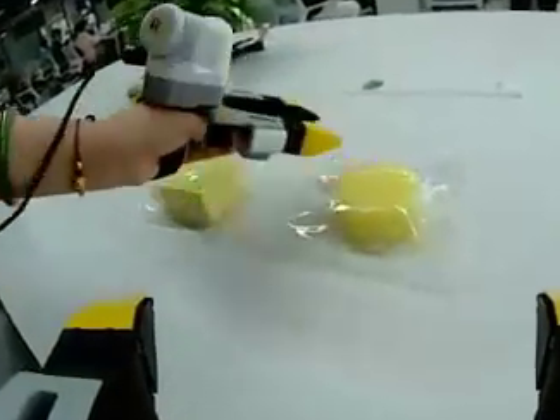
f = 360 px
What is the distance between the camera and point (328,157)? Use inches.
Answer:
17.1
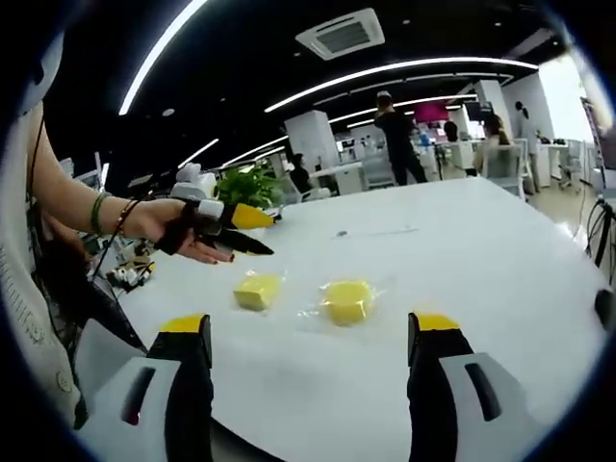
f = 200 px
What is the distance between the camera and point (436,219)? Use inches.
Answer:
21.0
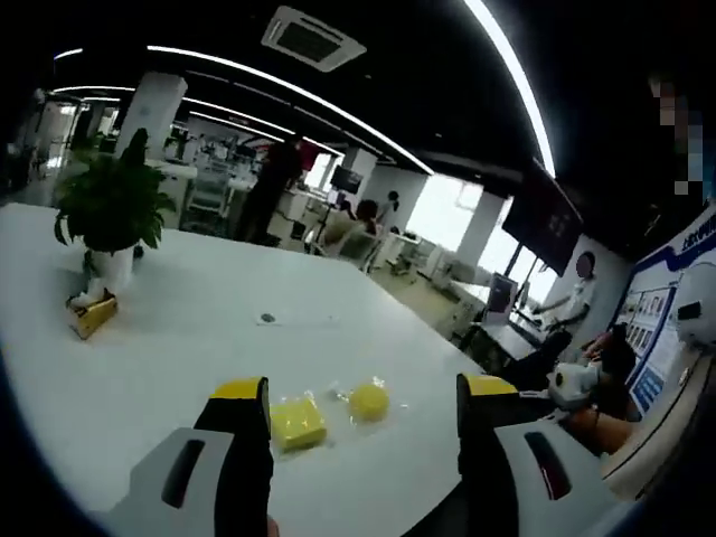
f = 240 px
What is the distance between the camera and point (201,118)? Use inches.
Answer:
156.9
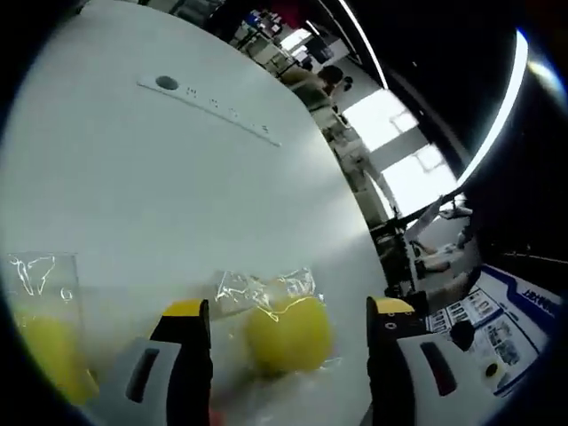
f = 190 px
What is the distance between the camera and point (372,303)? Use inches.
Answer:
3.5
